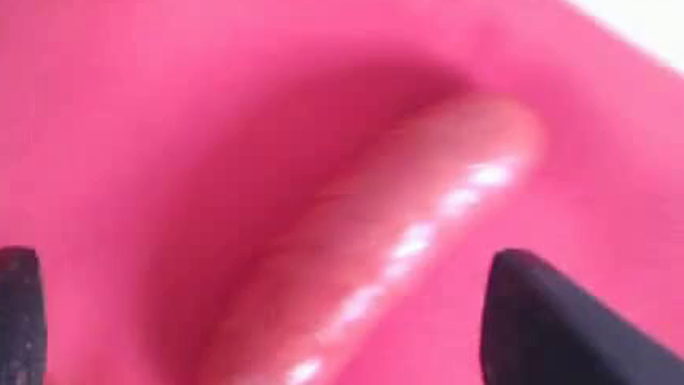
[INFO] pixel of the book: not in this picture
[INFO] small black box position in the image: not found
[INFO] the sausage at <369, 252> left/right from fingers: 2.2 centimetres right
